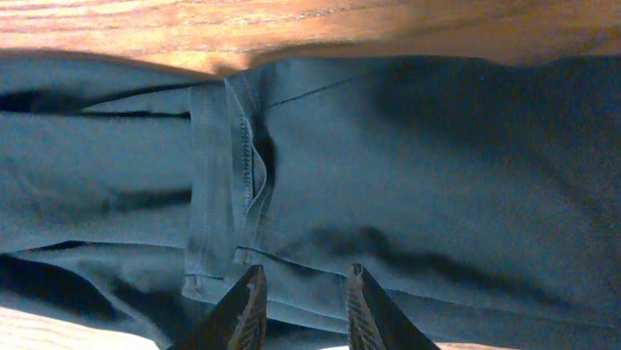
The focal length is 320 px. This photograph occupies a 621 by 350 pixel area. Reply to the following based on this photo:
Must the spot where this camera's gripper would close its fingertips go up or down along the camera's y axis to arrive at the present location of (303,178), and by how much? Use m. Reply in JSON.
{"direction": "up", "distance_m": 0.032}

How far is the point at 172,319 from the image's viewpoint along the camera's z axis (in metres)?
0.217

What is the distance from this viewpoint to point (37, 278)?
0.764 feet

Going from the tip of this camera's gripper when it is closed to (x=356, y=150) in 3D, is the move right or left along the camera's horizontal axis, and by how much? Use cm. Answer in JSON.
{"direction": "right", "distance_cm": 2.6}

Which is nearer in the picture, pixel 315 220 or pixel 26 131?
pixel 315 220

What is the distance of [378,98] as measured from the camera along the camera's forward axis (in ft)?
0.536

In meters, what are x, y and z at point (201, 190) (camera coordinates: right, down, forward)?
(-0.064, 0.010, 0.191)

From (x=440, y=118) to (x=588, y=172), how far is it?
79 millimetres

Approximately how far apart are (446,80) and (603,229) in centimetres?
11.1

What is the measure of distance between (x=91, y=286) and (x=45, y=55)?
163 millimetres

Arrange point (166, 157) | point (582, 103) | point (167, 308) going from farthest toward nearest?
point (167, 308) → point (166, 157) → point (582, 103)

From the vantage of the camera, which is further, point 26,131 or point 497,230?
point 26,131

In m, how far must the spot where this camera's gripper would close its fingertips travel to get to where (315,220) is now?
0.088

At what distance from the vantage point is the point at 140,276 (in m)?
0.217

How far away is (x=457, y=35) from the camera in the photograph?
0.161 metres

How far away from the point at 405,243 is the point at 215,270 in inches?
4.47

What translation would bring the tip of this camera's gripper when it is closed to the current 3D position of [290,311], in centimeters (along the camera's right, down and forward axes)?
(-1.0, 4.9, 9.7)

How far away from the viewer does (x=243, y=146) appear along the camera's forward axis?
0.180 metres

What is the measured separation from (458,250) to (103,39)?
0.248 metres

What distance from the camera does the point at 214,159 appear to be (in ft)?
0.611

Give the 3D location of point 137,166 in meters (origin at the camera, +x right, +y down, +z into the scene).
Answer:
(-0.109, -0.004, 0.201)

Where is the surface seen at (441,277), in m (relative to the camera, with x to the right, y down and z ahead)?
(0.073, 0.057, 0.171)

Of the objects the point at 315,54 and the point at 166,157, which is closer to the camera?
the point at 315,54

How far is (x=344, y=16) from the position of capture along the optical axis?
0.169 meters

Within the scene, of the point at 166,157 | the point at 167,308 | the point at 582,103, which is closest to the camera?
the point at 582,103

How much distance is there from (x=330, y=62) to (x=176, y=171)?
0.376 feet

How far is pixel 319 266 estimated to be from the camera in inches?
7.15
